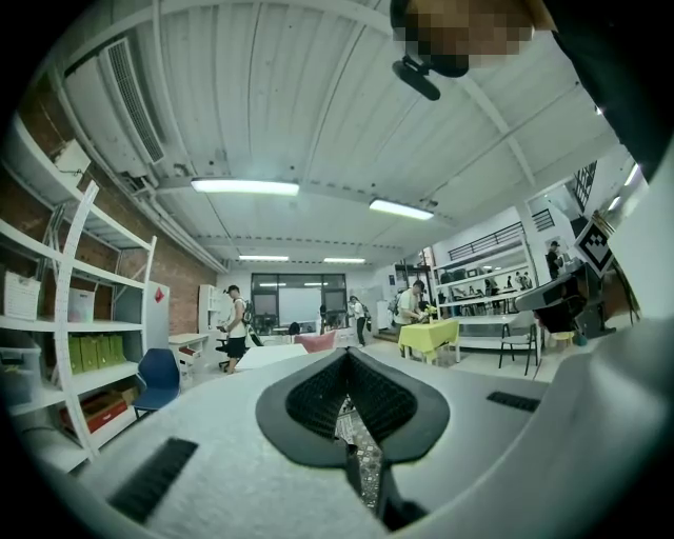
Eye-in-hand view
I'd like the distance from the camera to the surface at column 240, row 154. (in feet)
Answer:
approx. 4.5 ft
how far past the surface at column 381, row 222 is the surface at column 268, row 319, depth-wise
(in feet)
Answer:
approx. 5.2 ft
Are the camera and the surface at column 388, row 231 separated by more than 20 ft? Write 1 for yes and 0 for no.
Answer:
0
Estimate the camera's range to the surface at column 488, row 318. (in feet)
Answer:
approx. 7.5 ft
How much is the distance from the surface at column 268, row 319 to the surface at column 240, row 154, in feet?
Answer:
approx. 15.5 ft
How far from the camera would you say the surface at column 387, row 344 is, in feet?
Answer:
approx. 13.4 ft
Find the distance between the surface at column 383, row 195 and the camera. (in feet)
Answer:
approx. 7.9 ft
